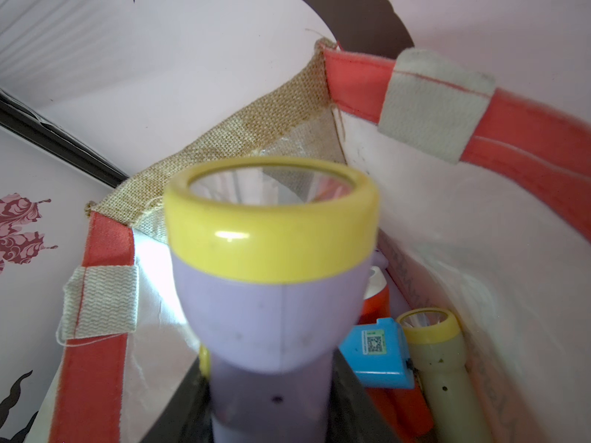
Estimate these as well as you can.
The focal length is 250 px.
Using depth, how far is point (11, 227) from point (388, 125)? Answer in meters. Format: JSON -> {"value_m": 0.646}
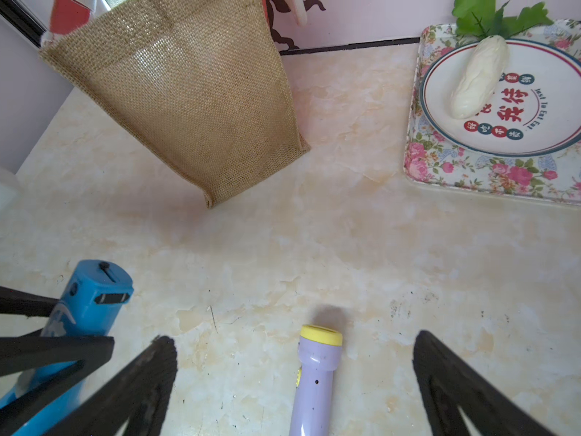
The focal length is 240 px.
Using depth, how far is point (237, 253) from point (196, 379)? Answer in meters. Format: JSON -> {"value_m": 0.152}
